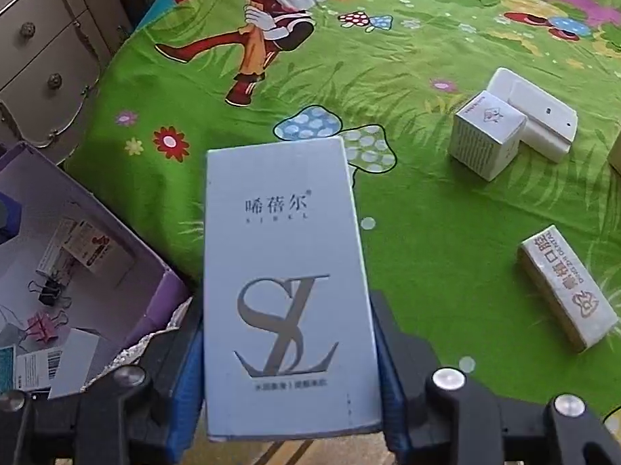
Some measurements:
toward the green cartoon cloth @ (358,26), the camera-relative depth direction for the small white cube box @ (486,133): farther
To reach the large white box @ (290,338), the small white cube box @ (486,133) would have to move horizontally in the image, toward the left.
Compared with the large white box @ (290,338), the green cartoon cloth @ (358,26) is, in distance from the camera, farther.
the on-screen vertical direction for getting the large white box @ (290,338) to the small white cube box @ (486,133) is up
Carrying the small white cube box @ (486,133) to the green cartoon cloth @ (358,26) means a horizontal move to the left in the frame.
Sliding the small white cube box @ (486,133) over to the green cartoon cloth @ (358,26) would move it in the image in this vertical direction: up.
